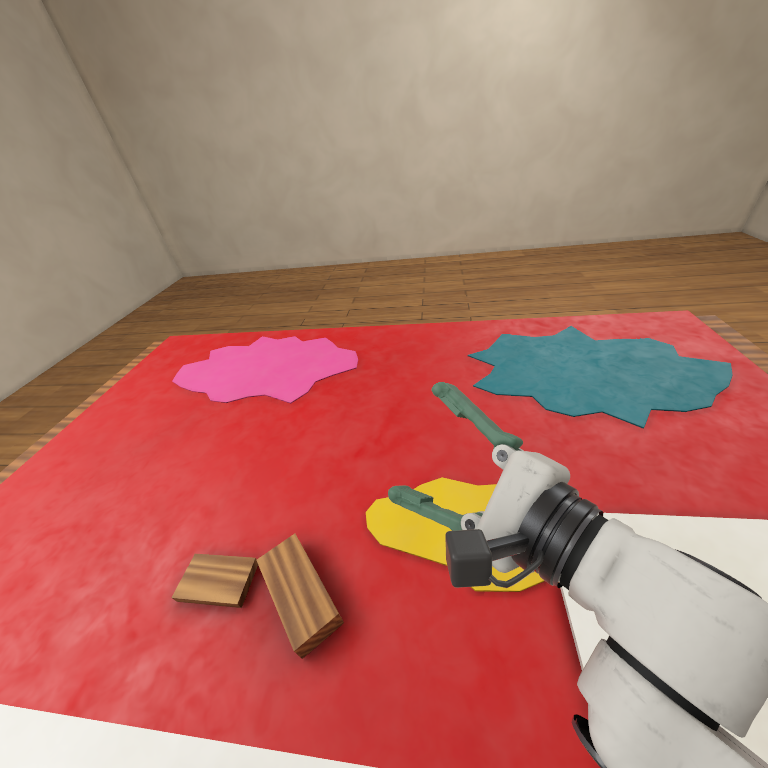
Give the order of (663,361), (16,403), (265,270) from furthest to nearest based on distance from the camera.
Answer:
(265,270)
(16,403)
(663,361)

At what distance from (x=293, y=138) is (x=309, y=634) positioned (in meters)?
3.831

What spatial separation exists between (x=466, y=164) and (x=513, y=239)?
86.8 centimetres

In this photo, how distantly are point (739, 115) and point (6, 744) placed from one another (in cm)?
476.2

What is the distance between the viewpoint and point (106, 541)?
1.837 ft

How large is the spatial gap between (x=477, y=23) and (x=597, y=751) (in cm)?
379.4

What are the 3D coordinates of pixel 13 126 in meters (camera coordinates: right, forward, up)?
(-2.792, 2.515, 1.940)

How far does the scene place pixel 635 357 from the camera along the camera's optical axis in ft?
2.483

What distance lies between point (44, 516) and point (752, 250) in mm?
4597

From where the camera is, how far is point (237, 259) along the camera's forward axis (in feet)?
12.904

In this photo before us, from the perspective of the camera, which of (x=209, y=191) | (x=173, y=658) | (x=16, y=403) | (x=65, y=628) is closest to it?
(x=173, y=658)

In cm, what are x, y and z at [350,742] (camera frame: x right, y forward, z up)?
(-3.5, 34.6, -37.1)

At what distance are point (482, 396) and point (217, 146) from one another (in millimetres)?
3870

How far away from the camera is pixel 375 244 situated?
3.646 meters

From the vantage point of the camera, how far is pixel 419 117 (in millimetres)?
2916

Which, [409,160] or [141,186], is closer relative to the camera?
[409,160]

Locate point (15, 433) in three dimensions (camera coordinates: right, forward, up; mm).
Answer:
(-2315, 2097, -311)

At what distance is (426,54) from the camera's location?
2.662 meters

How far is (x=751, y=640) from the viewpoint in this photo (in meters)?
0.157

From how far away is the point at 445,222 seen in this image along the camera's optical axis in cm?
342.7

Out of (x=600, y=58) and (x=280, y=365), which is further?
(x=600, y=58)

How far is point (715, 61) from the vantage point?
2.512 m

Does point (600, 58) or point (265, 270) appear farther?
point (265, 270)
